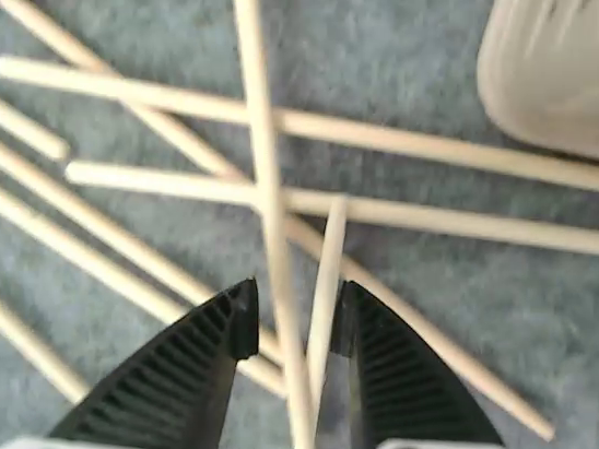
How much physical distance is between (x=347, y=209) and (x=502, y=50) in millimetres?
58

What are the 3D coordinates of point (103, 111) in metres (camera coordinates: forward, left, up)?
(0.149, 0.060, 0.034)

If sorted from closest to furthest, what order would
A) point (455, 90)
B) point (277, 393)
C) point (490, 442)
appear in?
point (490, 442) < point (455, 90) < point (277, 393)

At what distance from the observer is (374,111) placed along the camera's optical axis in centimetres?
14.0

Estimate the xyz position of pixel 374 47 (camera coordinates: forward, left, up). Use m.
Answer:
(0.136, -0.021, 0.049)

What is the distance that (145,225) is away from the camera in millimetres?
156

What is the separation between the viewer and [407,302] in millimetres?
151

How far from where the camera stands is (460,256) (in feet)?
0.48

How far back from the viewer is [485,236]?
0.468 feet

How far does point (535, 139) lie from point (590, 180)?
0.061ft

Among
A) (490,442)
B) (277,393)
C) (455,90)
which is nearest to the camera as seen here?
(490,442)

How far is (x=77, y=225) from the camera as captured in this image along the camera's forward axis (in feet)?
0.52

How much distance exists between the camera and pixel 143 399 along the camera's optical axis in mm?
89

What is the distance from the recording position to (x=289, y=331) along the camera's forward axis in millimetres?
150

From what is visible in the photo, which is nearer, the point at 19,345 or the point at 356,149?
the point at 356,149

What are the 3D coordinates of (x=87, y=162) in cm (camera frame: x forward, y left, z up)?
(15.3, 6.6, 1.9)

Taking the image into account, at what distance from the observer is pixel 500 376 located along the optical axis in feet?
0.50

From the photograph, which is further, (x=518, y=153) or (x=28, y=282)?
(x=28, y=282)

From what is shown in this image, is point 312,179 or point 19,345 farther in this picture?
point 19,345

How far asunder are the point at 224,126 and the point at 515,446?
13.3 centimetres

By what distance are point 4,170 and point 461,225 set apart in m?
0.14

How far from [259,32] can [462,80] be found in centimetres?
5.7
